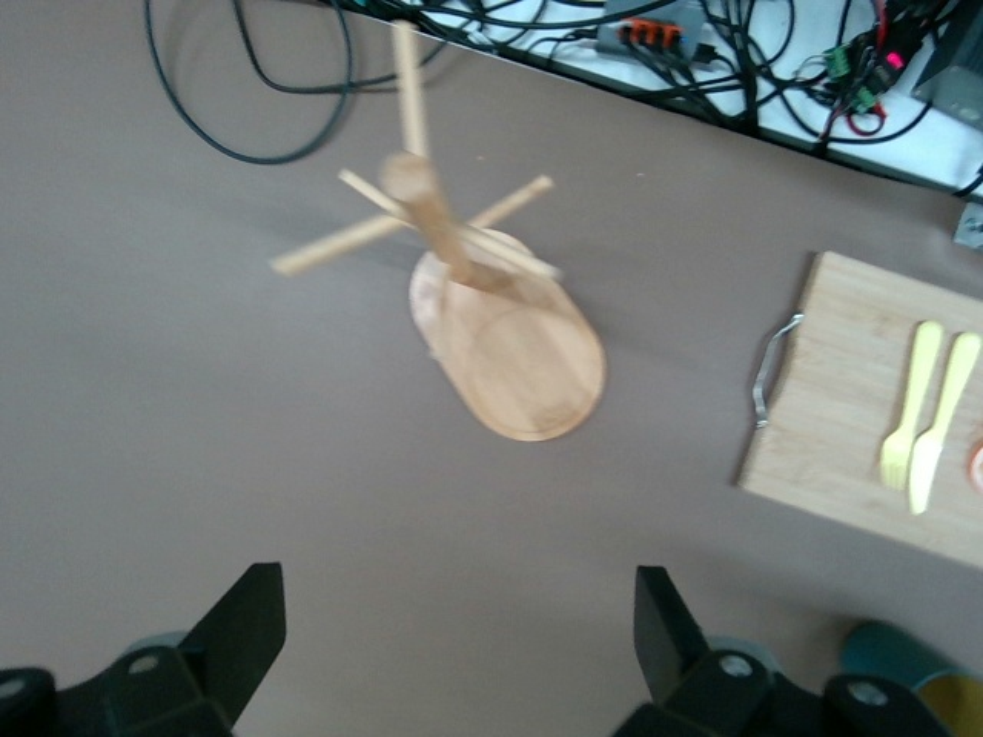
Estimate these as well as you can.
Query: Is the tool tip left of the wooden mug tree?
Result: Yes
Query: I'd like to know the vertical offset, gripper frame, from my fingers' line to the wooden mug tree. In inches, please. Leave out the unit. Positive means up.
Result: 2.2
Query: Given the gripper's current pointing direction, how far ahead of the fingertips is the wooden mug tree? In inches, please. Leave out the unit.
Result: 16.2
